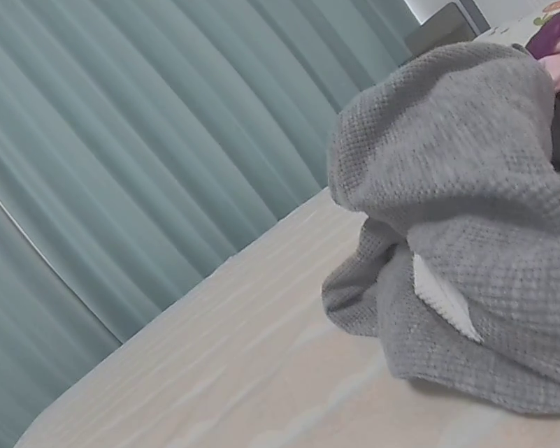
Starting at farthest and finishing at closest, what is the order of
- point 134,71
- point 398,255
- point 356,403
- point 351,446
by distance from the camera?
point 134,71, point 398,255, point 356,403, point 351,446

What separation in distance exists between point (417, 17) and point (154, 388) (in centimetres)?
168.0

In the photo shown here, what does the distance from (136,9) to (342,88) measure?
0.808 metres

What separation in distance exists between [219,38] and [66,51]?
1.841 feet

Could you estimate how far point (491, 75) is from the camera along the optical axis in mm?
176

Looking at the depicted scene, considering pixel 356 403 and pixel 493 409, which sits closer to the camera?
pixel 493 409

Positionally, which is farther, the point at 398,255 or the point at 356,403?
the point at 398,255

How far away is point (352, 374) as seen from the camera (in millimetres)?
193

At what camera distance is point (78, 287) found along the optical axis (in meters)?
1.292

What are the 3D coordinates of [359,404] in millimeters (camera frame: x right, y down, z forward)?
(41, 89, 166)

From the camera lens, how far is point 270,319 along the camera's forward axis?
361 millimetres

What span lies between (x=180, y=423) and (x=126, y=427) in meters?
0.134

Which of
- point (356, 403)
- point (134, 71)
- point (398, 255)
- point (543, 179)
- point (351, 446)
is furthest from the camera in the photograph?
point (134, 71)

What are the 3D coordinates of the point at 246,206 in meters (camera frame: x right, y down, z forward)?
(-0.121, -0.065, 1.338)

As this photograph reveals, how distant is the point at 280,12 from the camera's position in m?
1.331

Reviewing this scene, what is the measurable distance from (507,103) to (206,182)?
4.028 feet

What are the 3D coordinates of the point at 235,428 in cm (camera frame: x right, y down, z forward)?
(-2.9, 13.4, 21.3)

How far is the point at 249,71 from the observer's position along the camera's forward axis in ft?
4.347

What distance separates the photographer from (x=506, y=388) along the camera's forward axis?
3.95 inches

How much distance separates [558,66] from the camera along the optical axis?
245 mm

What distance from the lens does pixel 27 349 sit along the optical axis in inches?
51.37

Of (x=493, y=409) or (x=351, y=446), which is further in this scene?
(x=351, y=446)

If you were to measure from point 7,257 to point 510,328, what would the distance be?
65.45 inches
